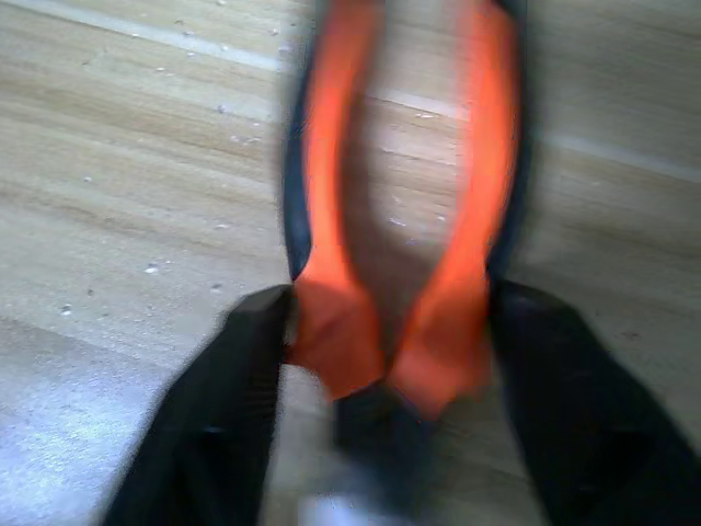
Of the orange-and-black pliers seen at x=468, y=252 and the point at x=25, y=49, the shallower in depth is the orange-and-black pliers seen at x=468, y=252.
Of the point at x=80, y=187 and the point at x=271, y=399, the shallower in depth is the point at x=271, y=399.
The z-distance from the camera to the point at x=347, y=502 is 3.8 inches.
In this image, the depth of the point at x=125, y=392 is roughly 4.3 inches.
